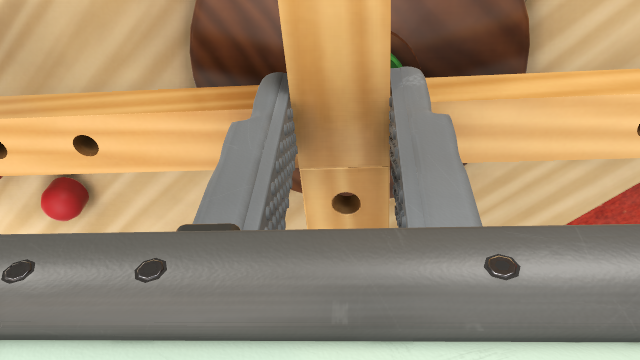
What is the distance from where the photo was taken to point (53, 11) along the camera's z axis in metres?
0.250

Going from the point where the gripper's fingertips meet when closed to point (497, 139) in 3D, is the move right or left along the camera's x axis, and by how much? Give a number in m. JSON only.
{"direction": "right", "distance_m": 0.061}

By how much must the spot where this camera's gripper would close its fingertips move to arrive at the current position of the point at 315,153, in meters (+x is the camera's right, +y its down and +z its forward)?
(-0.009, 0.018, -0.007)

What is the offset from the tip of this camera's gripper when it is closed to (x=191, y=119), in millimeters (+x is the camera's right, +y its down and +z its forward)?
(-57, 3, 36)

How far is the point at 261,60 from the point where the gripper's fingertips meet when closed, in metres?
0.082

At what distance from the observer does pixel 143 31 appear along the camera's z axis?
25.4cm

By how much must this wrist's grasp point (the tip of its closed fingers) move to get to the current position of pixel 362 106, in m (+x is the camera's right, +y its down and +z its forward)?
(0.005, 0.005, -0.018)

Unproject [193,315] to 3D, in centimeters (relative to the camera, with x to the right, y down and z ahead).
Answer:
(-1.7, 1.8, 6.8)

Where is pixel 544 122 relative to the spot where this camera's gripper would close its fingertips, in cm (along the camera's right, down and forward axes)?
(7.6, 0.5, 2.8)

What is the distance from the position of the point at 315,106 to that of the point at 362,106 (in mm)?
13

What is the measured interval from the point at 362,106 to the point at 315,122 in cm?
1.5

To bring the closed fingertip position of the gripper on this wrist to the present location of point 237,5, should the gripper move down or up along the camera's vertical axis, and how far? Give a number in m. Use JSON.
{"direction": "up", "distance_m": 0.050}

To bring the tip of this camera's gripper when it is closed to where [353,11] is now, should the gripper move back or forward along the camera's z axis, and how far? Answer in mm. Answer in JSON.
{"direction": "back", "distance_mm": 34}

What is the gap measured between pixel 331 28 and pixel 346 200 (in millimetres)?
64

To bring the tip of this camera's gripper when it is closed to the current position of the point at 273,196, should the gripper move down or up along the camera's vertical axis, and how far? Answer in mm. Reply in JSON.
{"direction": "down", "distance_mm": 30}

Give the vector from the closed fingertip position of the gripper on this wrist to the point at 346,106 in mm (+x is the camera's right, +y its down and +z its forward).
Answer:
(0, 5, -18)

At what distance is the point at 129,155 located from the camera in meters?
0.210

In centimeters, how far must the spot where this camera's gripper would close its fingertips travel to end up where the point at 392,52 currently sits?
6.7

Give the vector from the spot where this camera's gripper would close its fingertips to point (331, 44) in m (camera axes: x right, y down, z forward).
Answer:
(-0.004, -0.009, -0.029)

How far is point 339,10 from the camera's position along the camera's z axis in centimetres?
12.8
